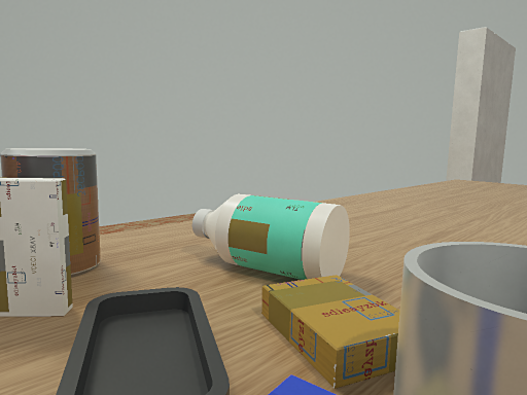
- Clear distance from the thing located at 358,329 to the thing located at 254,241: 1.4 cm
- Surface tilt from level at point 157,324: 0 deg
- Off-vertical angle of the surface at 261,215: 42 deg
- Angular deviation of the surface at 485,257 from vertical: 0 deg
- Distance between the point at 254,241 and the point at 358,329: 14.0 cm
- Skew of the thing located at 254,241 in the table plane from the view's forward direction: 59 deg
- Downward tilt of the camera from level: 8 deg
